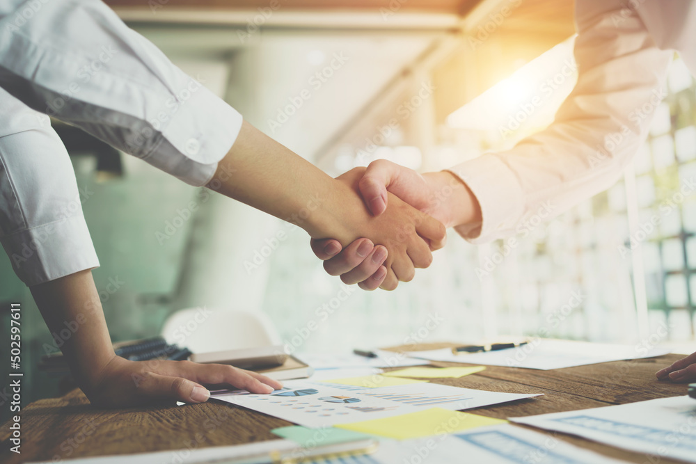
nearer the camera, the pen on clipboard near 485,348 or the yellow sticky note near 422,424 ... the yellow sticky note
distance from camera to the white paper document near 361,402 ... 46 centimeters
